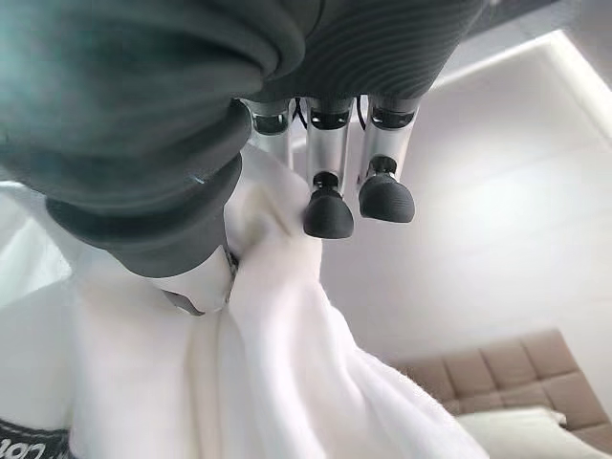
Along the viewing direction, how far away is pixel (590, 140) (centimeters)?
99.2
I need to know: is pixel (514, 379) nearer the camera than pixel (123, 306) is? Write 1 for yes and 0 for no.
0
Determine the distance from pixel (285, 285) to pixel (279, 275). In centimeters, please.
0.4
What depth would a depth sensor at the camera report for pixel (279, 275) (centimeters)?
11.0
How far does pixel (36, 151) sit from pixel (123, 306) (centimeters)?
8.1
Work out how far pixel (36, 151) is from the camera's viewpoint. In centimeters, please.
4.8
Camera-to-pixel (150, 192) range (centimeters)?
5.6
What's the z-distance of pixel (285, 285) from the camera (centimeters)?
10.9
